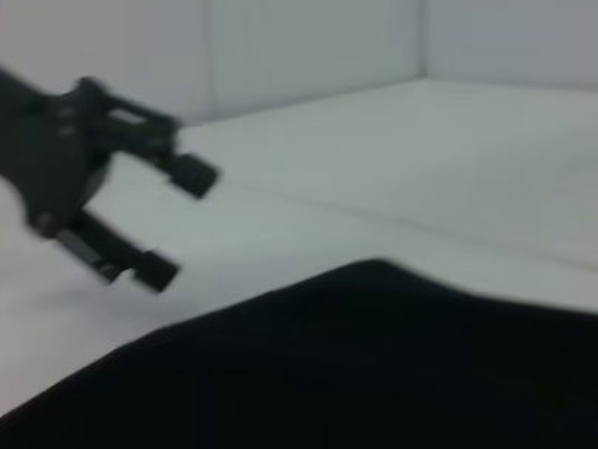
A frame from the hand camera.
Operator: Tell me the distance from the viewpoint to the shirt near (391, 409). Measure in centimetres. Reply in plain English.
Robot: The z-distance from the camera to the shirt near (391, 409) is 36.6 centimetres.
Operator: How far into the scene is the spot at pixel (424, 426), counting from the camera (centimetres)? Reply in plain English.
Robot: The spot at pixel (424, 426) sits 35.3 centimetres from the camera.
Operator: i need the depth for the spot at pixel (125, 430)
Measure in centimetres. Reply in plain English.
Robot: The camera sees the spot at pixel (125, 430) at a depth of 35.8 centimetres.
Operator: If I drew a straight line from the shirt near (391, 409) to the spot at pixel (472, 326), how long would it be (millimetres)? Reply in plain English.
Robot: The spot at pixel (472, 326) lies at a distance from the shirt near (391, 409) of about 97 millimetres.
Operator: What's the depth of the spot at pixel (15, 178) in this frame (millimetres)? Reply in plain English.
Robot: The estimated depth of the spot at pixel (15, 178) from the camera is 450 millimetres.
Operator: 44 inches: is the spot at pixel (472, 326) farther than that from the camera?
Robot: No
